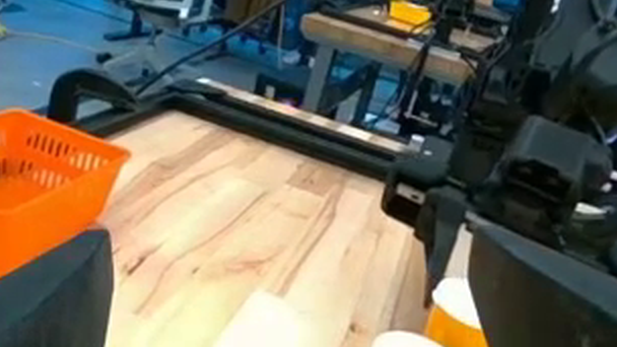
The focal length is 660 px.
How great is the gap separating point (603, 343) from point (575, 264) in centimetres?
1.8

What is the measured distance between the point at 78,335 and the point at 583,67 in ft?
1.441

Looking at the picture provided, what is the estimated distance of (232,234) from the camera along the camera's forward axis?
0.545 meters

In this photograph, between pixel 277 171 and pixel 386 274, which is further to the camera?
pixel 277 171

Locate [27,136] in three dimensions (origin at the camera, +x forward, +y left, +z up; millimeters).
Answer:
(496, 222, 29)

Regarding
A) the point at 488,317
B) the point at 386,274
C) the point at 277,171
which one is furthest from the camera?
the point at 277,171

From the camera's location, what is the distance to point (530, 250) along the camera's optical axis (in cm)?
9.7

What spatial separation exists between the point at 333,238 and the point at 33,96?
278.9 cm

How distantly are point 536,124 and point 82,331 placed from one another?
40.1cm

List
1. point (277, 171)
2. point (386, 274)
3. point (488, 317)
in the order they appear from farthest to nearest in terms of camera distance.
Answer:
1. point (277, 171)
2. point (386, 274)
3. point (488, 317)

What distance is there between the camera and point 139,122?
2.405 ft

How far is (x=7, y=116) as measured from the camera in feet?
1.585

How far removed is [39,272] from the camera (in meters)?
0.084

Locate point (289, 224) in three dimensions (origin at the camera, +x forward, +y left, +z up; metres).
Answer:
(0.594, 0.019, -0.045)

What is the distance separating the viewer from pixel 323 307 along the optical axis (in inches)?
18.77

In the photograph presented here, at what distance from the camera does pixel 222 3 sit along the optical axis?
3.498m

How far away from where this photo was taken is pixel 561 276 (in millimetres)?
88

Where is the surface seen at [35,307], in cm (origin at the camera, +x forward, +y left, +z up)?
(7.5, 3.2, -1.6)

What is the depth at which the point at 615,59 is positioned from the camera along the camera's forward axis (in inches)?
18.26

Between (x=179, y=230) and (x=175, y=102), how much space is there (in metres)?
0.325

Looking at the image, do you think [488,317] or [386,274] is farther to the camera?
[386,274]

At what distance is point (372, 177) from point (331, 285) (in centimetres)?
28.3
